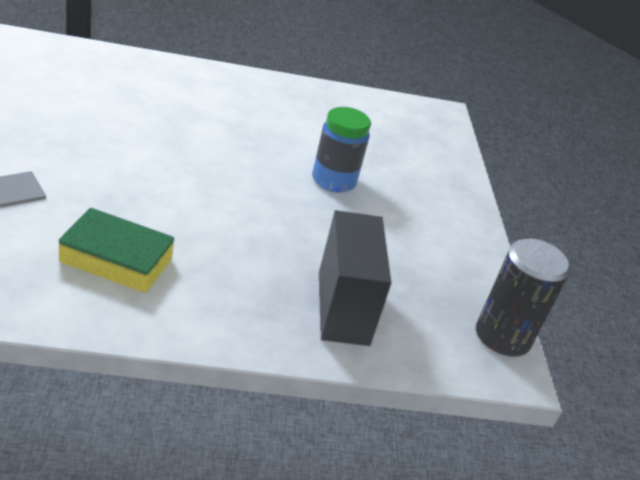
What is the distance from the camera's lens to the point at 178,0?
3457 mm

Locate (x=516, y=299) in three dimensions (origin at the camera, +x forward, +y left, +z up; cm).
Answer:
(83.2, -20.4, -6.2)

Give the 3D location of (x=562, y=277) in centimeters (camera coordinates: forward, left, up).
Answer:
(81.5, -24.7, -3.8)

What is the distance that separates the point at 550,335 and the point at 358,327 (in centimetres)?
152.1

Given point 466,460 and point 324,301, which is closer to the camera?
point 324,301

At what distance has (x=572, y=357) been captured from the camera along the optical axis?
2.169m

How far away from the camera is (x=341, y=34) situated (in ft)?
11.523

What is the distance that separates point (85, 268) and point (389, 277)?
0.324m

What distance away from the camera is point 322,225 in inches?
39.51

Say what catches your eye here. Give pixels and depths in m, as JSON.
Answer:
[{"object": "box", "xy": [353, 278], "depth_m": 0.792}, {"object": "sponge", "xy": [116, 249], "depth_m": 0.847}]

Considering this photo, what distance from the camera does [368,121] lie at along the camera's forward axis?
3.362 ft

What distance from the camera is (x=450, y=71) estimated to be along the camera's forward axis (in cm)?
343.4

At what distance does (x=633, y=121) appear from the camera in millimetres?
3402

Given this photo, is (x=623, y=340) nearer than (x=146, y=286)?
No

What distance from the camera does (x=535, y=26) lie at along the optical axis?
404.8 centimetres

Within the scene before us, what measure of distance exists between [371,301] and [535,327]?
185 mm

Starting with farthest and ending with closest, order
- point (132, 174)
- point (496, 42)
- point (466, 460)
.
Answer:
point (496, 42)
point (466, 460)
point (132, 174)

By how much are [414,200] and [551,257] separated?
287mm
